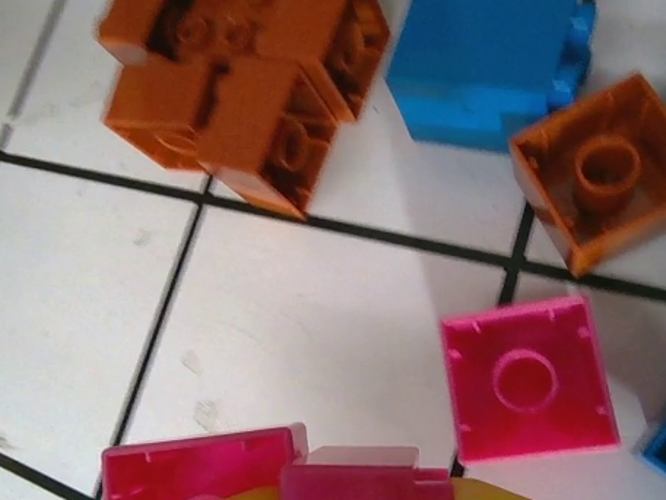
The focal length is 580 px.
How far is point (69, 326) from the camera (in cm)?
19.1
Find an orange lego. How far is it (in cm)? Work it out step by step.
Location: (608, 168)
Edge pixels: (572, 107), (649, 232)
Span in the image = sqrt((649 - 572)^2 + (232 - 107)^2) = 147 px
Actual span ≈ 3.2 cm
Depth = focal length * actual span / span in the image = 580 * 3.2 / 147 = 12.6 cm
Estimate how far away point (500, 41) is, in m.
0.13
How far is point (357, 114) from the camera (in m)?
0.17
